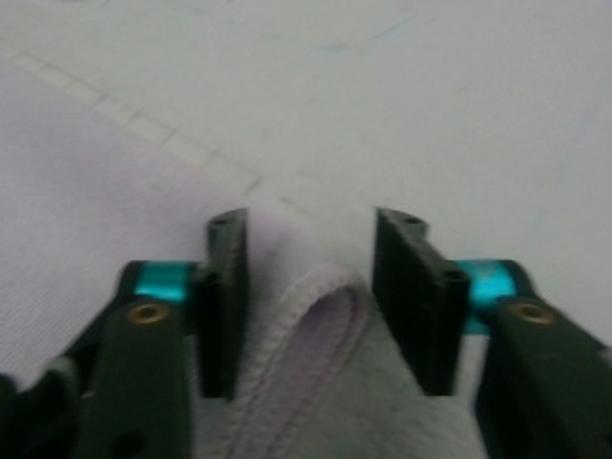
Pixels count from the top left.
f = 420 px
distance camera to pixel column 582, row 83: 15 cm.
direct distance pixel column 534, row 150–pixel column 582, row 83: 4 cm.
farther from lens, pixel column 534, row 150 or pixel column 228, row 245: Pixel column 534, row 150.
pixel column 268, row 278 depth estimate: 10 cm.
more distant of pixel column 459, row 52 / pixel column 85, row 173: Pixel column 459, row 52.
